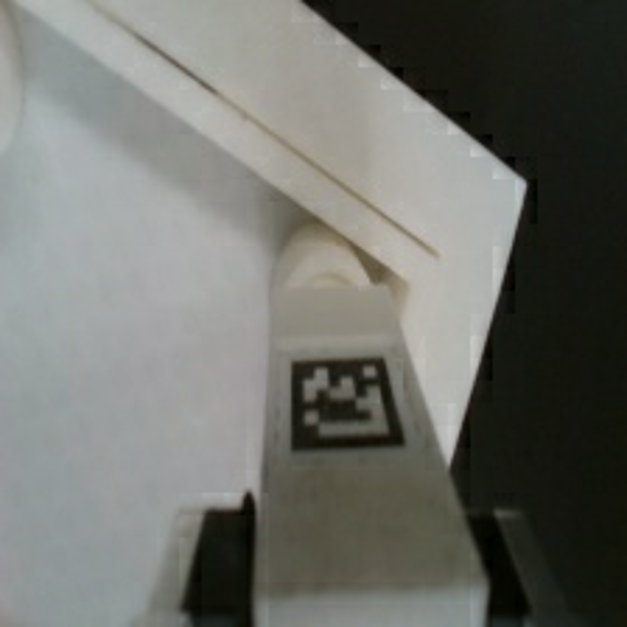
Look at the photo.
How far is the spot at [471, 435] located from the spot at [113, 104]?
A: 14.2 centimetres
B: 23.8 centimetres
A

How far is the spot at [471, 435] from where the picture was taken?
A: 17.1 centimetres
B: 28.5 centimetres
A

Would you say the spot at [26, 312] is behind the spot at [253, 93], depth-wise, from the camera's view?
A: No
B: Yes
B

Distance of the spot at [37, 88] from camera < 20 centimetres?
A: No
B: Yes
B

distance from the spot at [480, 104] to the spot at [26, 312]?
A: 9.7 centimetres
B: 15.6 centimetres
B

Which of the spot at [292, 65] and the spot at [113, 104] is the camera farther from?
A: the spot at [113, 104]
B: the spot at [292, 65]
A

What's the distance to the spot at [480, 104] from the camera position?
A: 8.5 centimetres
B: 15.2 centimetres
B

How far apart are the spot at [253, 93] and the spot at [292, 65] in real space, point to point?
1.1 centimetres.

